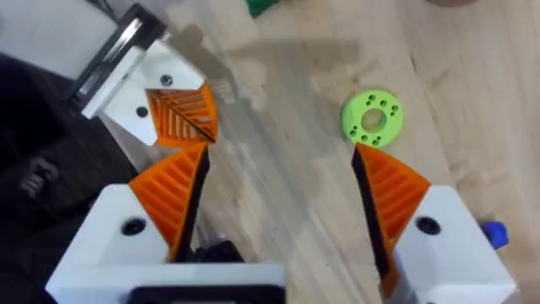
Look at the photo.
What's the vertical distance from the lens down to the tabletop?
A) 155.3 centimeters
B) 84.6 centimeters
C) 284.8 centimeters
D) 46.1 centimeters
D

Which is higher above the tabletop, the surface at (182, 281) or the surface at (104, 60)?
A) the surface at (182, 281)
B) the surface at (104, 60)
A

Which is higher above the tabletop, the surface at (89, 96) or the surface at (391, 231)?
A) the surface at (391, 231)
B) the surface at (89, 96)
A

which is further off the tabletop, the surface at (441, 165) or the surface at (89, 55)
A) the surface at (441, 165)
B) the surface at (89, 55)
B

